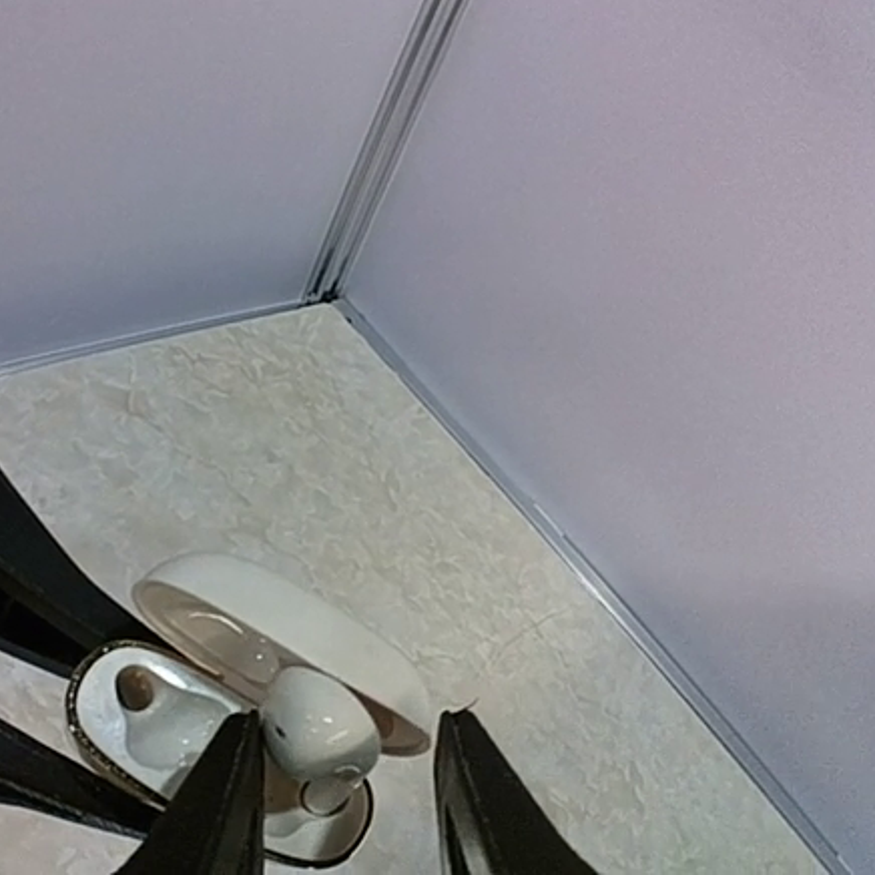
Which side, left or right, should the arm veer to avoid clipping the charging case @ 241,625?
(1) right (2) left
1
If this photo were printed and then turned round through a full circle, which side would the charging case @ 241,625 be on, left or right?
(1) right (2) left
2
